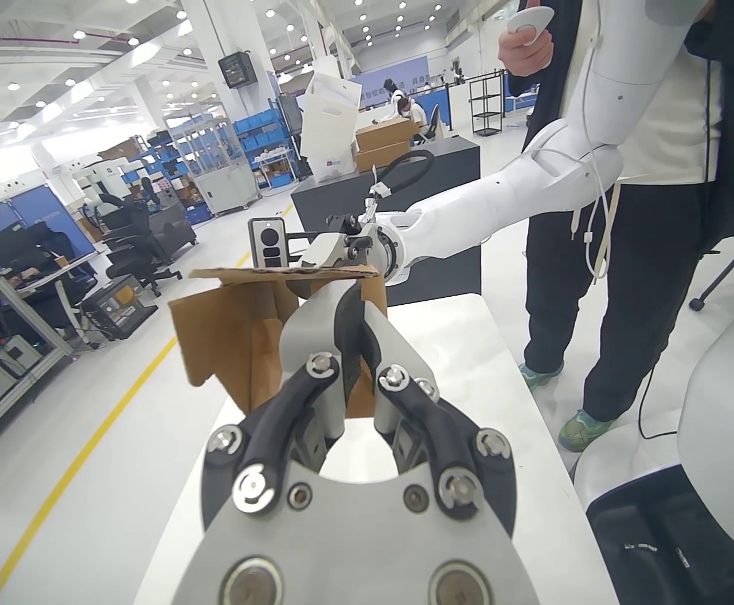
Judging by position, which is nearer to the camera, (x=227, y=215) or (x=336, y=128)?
(x=336, y=128)

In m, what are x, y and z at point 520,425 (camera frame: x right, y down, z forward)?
(0.242, 0.177, 0.397)

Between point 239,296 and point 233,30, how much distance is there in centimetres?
831.6

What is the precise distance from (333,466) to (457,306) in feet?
1.391

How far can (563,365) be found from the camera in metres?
1.127

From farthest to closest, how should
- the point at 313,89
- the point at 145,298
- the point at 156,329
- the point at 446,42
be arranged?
the point at 446,42
the point at 145,298
the point at 156,329
the point at 313,89

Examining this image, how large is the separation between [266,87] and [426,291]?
721.0 centimetres

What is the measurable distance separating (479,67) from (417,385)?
814.6 cm

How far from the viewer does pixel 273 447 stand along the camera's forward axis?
0.225 ft

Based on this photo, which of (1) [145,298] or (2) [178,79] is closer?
(1) [145,298]

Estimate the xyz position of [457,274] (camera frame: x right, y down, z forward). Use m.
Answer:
(0.456, -0.147, 1.249)

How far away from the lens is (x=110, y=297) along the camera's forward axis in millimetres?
2387

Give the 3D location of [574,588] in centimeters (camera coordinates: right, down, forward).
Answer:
(22.4, 29.2, 24.6)

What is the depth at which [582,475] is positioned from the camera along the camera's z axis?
2.031 feet

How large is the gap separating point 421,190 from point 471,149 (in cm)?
21.6

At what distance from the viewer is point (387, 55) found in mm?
6327

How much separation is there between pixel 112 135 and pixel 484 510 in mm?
8593

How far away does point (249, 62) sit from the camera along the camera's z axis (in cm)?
571.6

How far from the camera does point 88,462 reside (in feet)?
4.510

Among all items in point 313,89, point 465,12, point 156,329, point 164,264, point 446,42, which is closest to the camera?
point 313,89

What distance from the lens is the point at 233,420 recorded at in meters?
0.549

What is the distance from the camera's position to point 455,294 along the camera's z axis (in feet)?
4.306

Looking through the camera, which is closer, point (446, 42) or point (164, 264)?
point (164, 264)
